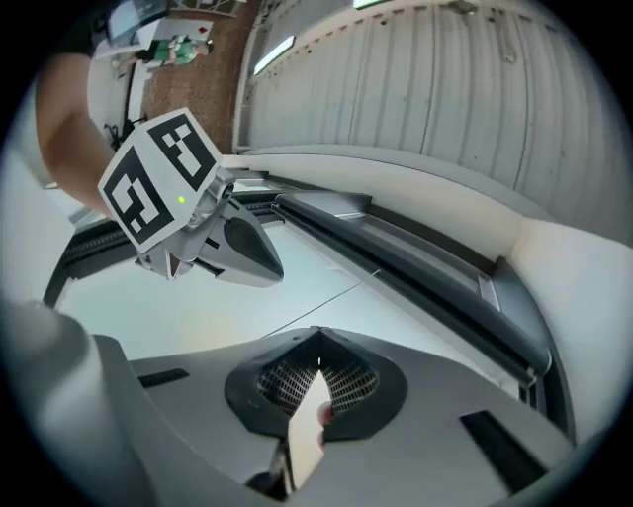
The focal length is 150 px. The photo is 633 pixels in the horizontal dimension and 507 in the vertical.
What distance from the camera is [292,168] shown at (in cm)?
152.4

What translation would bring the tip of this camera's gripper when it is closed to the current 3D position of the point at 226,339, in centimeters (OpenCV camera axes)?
(-12.6, 6.8, 6.8)

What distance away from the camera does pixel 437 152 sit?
779 mm

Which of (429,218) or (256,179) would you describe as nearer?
(429,218)

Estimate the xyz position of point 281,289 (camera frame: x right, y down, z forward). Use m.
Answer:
(-0.075, 0.070, 0.279)

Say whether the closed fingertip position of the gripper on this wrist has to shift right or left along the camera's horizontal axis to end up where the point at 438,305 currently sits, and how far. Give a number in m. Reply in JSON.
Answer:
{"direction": "right", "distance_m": 0.192}

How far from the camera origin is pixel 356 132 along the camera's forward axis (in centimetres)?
116.1

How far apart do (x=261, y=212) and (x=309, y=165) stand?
3.698ft

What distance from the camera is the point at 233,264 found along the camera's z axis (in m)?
0.124

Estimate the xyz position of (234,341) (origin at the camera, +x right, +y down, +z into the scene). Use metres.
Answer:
(-0.120, 0.123, 0.176)

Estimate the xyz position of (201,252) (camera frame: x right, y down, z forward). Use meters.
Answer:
(-0.095, -0.001, 0.101)

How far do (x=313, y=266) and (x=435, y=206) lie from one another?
2.720 feet

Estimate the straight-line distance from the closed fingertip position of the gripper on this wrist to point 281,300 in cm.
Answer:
16.5

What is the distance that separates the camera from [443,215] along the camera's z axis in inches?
27.38

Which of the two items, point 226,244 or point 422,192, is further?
point 422,192

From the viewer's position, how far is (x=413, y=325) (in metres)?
0.248

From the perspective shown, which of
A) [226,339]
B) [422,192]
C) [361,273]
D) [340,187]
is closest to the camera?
[226,339]

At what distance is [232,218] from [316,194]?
21.78 inches

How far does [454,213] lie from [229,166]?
3.044 m

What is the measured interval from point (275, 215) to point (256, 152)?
2.540 meters

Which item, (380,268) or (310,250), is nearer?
(380,268)

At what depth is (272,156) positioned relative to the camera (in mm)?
1765

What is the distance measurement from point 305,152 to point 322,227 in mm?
1503

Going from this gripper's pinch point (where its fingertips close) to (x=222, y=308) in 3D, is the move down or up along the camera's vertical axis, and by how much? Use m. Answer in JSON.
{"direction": "down", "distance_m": 0.038}

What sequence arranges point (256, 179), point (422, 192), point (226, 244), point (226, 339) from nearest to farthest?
point (226, 244) → point (226, 339) → point (422, 192) → point (256, 179)

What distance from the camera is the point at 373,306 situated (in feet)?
0.922

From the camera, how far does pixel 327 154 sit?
121.3 cm
